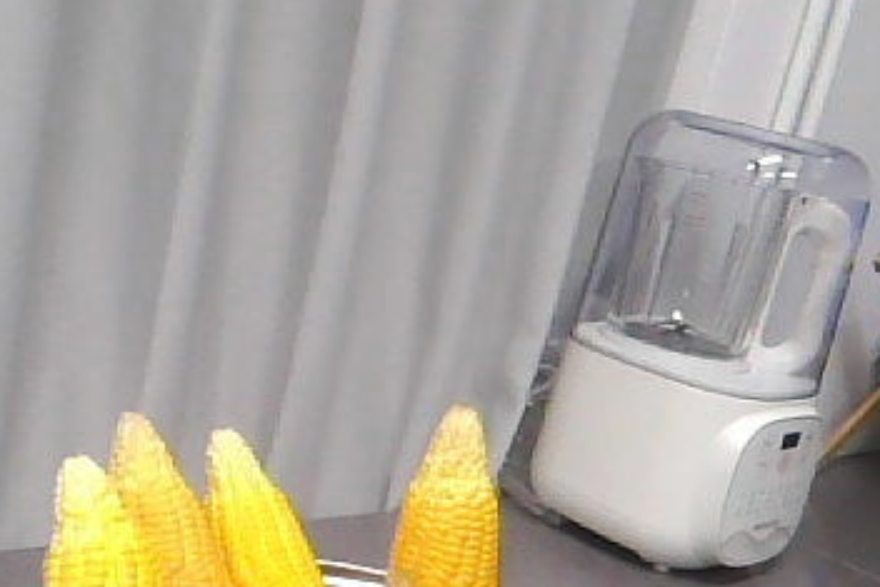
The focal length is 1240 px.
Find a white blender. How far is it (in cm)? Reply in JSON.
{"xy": [681, 438], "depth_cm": 97.2}
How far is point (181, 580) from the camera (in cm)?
45.7
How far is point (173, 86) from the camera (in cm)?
75.5
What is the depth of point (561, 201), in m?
1.014
